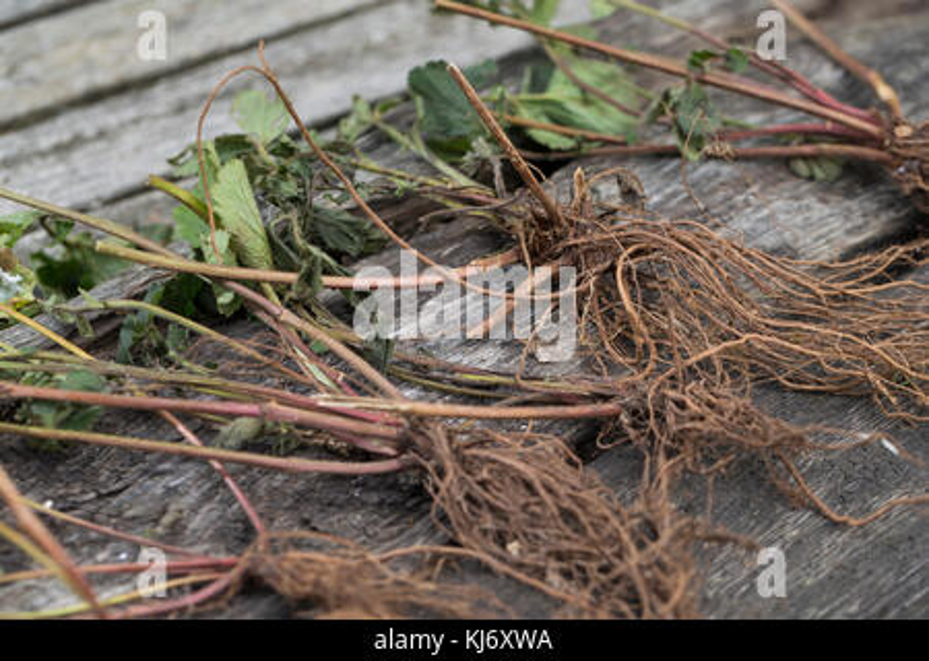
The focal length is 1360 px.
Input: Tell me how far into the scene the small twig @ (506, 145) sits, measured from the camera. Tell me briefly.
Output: Seen from the camera, the small twig @ (506, 145) lies at a depth of 397 millimeters.
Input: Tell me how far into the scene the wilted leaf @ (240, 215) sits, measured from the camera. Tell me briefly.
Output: Seen from the camera, the wilted leaf @ (240, 215) lies at a depth of 405 millimeters.
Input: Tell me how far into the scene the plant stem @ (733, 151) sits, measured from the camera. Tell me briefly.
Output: Seen from the camera, the plant stem @ (733, 151) lies at a depth of 471 millimeters.
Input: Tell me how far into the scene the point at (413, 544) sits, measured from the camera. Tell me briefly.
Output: Seen from the camera, the point at (413, 544) lies at a depth of 353 millimeters.
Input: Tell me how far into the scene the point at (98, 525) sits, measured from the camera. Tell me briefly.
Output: Seen from the camera, the point at (98, 525) lies at a depth of 353 millimeters.
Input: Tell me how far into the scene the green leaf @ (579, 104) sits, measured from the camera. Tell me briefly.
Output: Seen from the camera, the green leaf @ (579, 104) lies at a depth of 491 millimeters.
